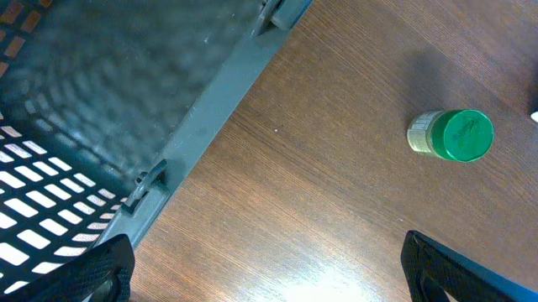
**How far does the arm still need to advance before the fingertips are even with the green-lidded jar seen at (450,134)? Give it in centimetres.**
about 24 centimetres

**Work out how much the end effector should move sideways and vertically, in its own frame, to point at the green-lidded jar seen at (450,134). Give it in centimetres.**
right 23 centimetres; down 6 centimetres

